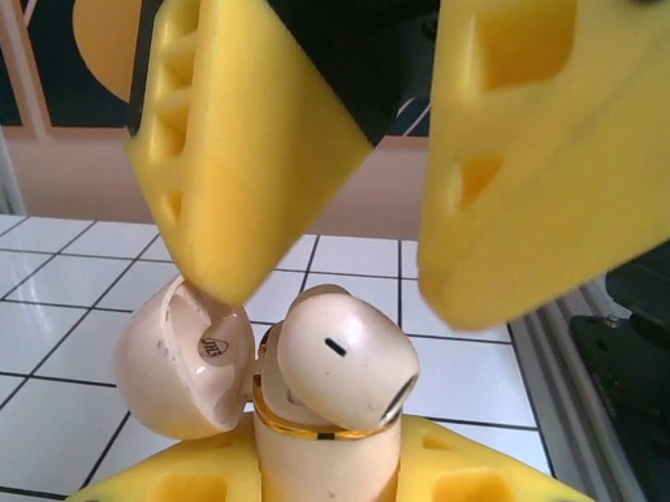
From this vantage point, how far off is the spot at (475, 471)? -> approx. 7.0 centimetres
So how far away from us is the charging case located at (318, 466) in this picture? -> approx. 6.6 centimetres
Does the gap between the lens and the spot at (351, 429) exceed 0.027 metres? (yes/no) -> yes
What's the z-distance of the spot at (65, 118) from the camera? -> approx. 68.3 centimetres
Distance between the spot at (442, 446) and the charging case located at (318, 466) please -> approx. 2.2 centimetres
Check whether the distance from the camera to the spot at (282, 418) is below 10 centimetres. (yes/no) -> yes
